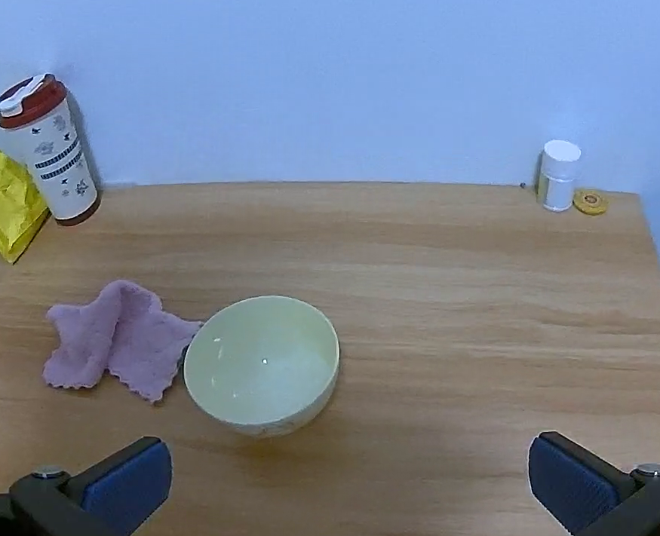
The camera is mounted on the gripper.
red-lidded tumbler (x, y): x=50, y=148
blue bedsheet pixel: not visible
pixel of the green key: green key not visible
depth at the small white jar (centimeters): 52.5
point x=237, y=176 distance from viewpoint (centimeters): 65.4
the wooden table near x=469, y=299 z-depth (centimeters): 49.2
point x=478, y=62 camera range (centimeters): 50.2
closer to camera (point x=460, y=159 vs the crumpled pink cloth): crumpled pink cloth
